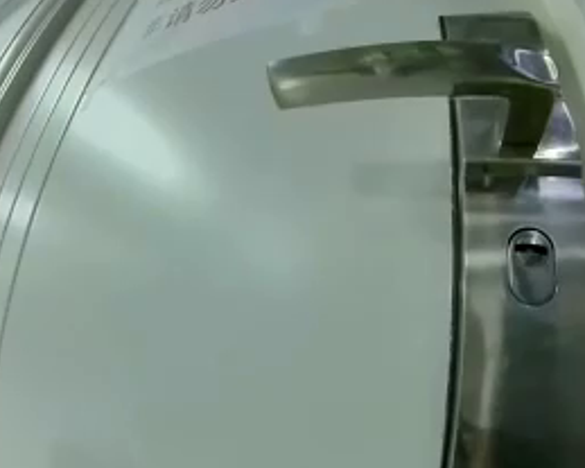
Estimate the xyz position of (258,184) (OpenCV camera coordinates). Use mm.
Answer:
(-23, -35, 241)

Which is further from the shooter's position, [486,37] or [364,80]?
[486,37]

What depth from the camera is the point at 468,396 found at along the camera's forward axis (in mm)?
135

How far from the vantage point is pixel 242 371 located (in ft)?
0.612

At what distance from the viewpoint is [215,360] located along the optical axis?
0.644 feet

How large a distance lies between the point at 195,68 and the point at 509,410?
382 millimetres

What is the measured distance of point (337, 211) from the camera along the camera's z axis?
20.9 cm

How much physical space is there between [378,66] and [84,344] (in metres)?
0.283

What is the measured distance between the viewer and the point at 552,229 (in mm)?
152

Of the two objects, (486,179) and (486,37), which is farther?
(486,37)

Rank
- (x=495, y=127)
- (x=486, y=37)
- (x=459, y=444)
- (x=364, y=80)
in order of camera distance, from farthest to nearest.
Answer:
(x=486, y=37), (x=495, y=127), (x=364, y=80), (x=459, y=444)

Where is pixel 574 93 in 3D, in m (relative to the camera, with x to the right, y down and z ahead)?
(0.175, -0.098, 0.182)

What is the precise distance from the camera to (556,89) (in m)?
0.129

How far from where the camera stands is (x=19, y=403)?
258 mm

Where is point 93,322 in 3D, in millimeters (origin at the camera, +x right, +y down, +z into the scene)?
(-165, 66, 253)

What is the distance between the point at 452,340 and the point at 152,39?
19.11 inches

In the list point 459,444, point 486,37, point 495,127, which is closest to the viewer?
point 459,444

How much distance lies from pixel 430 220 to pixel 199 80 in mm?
260

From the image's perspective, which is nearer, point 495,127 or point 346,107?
point 495,127

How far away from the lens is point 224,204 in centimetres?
24.6

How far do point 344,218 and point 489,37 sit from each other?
0.177 metres

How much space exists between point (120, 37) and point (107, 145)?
25.5cm

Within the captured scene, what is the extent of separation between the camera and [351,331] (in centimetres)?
17.5
